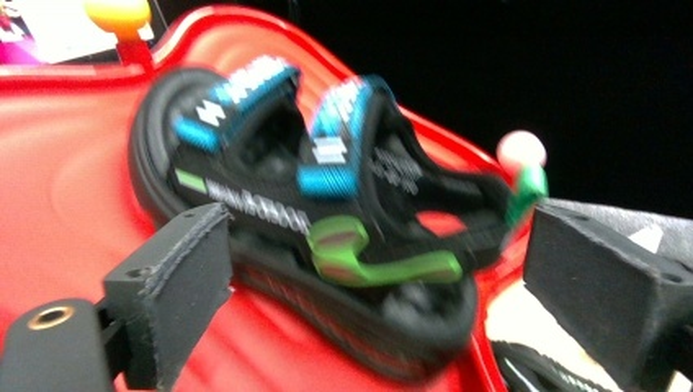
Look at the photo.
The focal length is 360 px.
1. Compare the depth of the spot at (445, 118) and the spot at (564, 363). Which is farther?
the spot at (445, 118)
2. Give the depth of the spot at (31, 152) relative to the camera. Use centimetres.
16 centimeters
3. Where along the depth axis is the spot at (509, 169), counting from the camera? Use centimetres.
25 centimeters
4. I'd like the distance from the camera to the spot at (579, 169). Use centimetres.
139 centimeters
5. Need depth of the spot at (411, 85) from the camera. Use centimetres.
142 centimeters
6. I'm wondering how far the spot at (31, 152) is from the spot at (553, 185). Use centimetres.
166 centimeters
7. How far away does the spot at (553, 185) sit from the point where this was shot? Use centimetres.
148 centimeters
